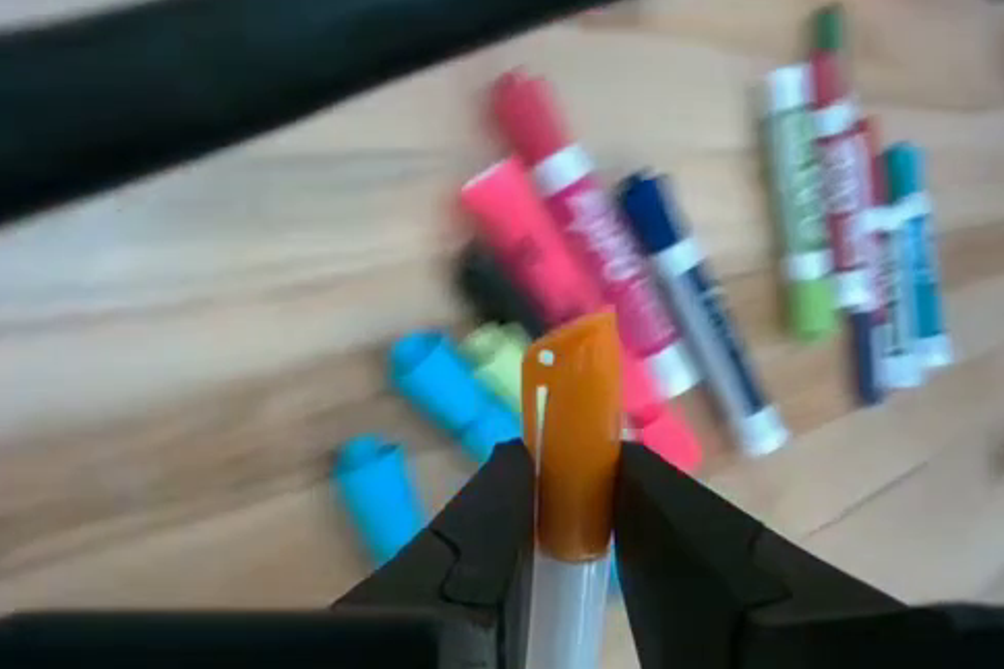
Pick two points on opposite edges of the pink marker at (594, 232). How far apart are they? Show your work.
True span ~ 12.1 cm
Edge pixels: (505, 74), (684, 390)
Apparent span = sqrt((684 - 505)**2 + (390 - 74)**2) = 363 px
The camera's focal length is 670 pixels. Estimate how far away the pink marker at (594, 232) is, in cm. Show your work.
Distance = focal length * true span / apparent span = 670 * 12.1 / 363 = 22.3 cm
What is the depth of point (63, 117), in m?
0.148
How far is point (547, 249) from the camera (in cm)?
20.5
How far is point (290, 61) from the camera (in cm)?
17.9
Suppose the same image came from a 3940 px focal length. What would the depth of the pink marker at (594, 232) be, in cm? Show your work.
Distance = focal length * true span / apparent span = 3940 * 12.1 / 363 = 131.3 cm
